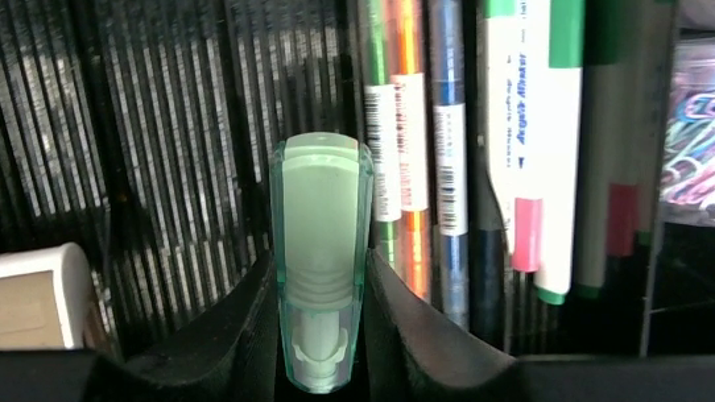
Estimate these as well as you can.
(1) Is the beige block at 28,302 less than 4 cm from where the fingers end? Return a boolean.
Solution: false
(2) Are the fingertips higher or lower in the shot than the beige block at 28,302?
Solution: higher
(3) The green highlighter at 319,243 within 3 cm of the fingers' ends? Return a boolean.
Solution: true
